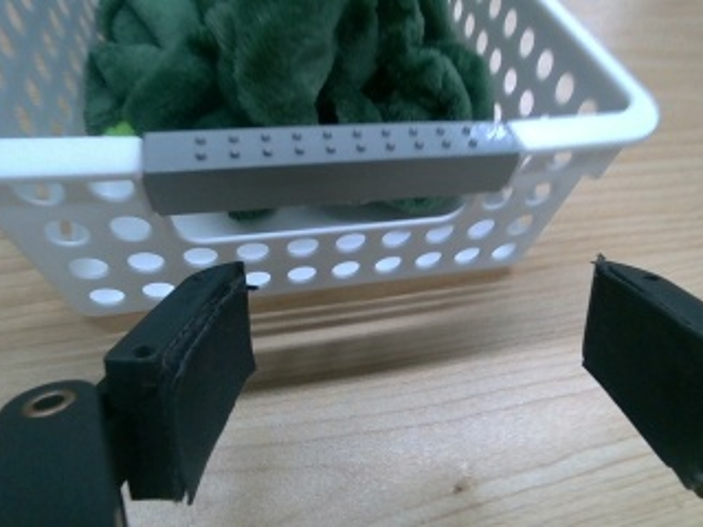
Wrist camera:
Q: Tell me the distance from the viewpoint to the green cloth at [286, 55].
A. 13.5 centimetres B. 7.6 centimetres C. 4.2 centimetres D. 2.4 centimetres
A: A
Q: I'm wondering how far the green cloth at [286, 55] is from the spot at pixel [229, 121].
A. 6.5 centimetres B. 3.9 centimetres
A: B
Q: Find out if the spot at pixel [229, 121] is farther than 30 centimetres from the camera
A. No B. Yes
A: A
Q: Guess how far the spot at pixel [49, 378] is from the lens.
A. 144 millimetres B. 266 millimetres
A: A
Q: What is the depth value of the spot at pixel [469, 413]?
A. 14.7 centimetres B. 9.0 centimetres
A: A
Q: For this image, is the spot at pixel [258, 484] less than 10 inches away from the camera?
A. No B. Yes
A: B
